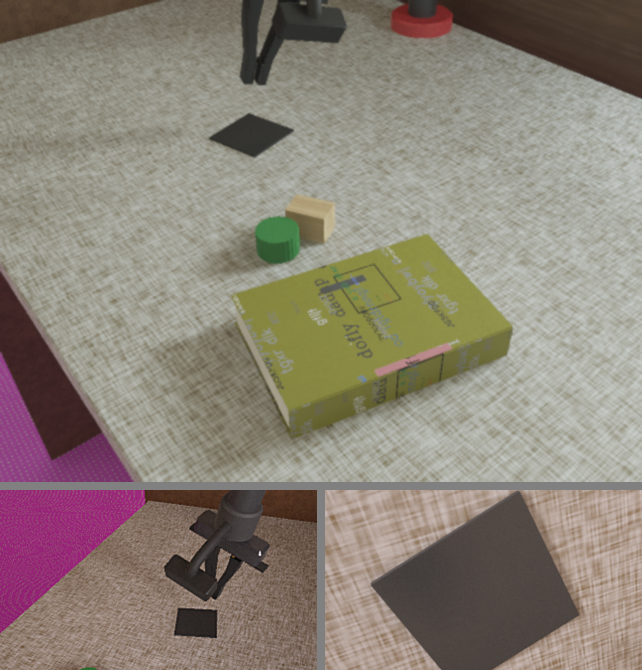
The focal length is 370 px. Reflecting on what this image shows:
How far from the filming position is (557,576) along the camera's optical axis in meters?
0.166

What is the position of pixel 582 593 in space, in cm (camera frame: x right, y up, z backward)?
(4.7, -0.7, -17.7)

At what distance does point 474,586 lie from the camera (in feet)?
0.517

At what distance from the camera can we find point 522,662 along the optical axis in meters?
0.185

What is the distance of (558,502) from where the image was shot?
155 mm

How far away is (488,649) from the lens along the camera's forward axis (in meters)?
0.173

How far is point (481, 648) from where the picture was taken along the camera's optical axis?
0.172 meters

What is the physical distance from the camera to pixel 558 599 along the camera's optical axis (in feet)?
0.562

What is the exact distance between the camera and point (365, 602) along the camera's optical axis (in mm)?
151

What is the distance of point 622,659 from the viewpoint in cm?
20.2
